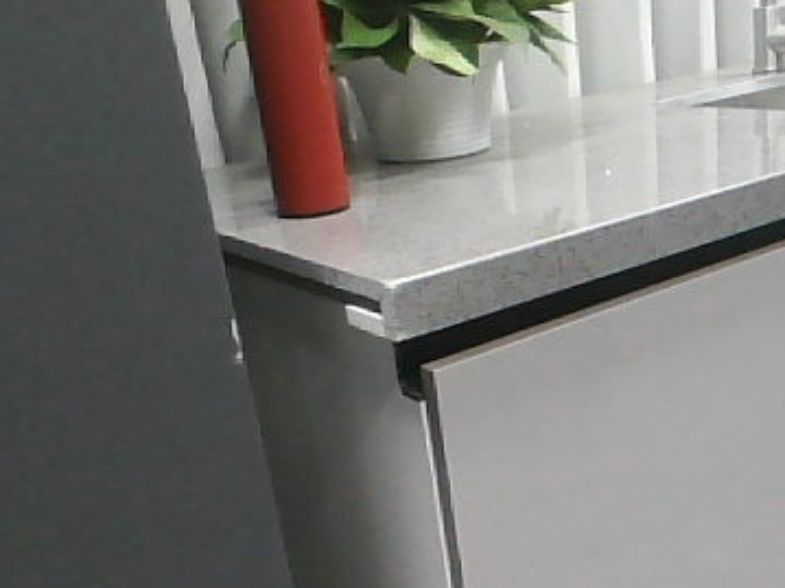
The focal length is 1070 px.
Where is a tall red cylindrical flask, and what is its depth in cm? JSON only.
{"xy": [285, 36], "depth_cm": 85.9}
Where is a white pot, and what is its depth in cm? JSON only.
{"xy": [425, 116], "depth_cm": 106.0}
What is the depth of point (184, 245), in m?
0.537
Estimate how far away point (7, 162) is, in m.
0.480
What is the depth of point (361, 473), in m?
0.831
